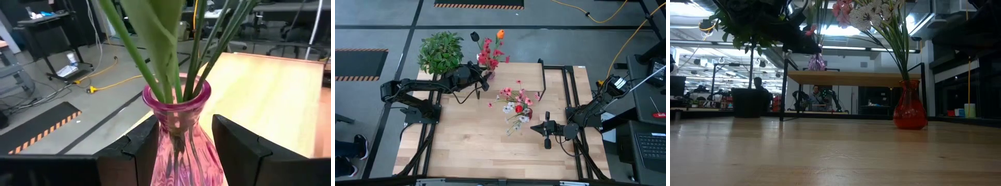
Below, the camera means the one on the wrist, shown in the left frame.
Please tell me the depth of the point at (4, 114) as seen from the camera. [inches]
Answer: 89.6
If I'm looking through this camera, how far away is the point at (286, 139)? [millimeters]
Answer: 183
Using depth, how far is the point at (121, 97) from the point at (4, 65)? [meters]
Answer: 1.868
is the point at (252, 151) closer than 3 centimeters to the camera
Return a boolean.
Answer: false
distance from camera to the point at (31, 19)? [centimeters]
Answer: 257.9
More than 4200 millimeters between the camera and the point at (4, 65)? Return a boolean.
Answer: false
